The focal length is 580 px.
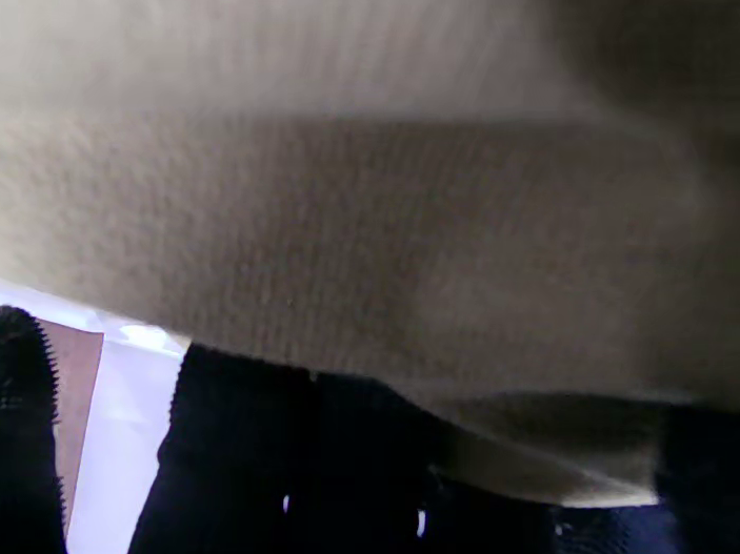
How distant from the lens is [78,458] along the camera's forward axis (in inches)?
20.60

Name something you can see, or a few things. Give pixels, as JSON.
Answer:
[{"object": "pillowcase", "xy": [321, 167]}]

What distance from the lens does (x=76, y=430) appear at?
525 millimetres

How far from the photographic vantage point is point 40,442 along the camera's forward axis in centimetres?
9.4

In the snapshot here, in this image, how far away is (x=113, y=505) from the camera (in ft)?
1.880

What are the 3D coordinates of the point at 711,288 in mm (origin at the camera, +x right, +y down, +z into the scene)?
(34, 1, 63)

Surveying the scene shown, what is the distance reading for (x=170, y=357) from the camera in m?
0.641

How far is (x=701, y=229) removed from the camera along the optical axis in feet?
0.202

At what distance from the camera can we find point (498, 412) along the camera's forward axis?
7.7cm

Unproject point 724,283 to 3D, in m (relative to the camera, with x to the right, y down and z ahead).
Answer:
(0.035, 0.001, 0.062)

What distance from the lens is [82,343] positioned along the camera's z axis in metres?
0.536
